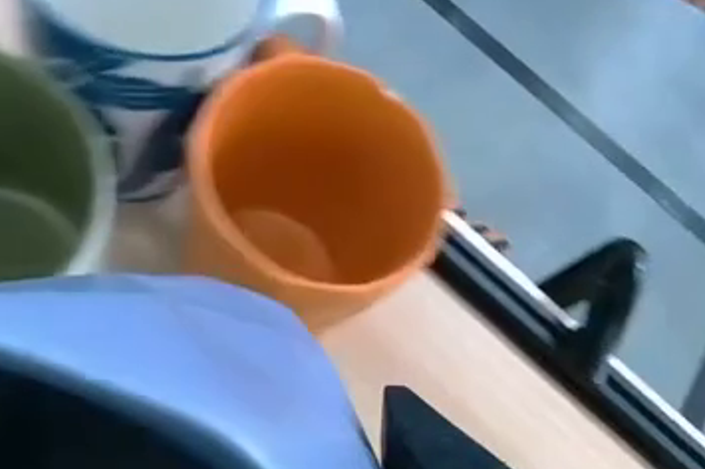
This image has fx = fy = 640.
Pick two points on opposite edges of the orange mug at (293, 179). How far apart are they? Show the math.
Actual size ≈ 8.6 cm
Opposite edges: (192, 131), (436, 247)
Size in pixels = √((436 - 192)² + (247 - 131)²) = 270 px
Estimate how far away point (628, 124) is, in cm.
182.1
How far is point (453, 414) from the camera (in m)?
0.298
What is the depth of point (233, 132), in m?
0.227
